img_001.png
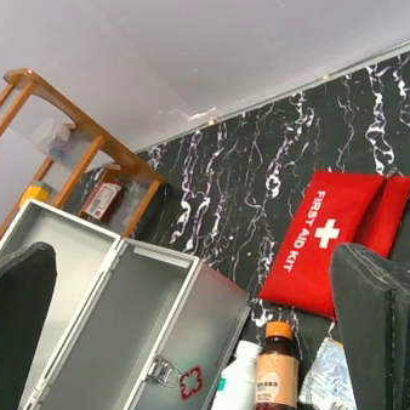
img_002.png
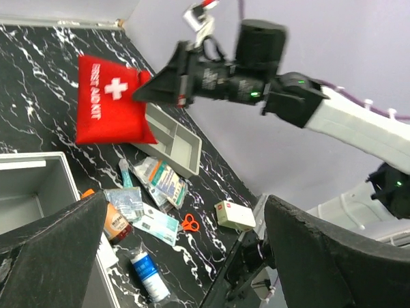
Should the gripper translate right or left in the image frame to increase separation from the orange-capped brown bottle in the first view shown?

left

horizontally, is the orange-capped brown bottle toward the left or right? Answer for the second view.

left

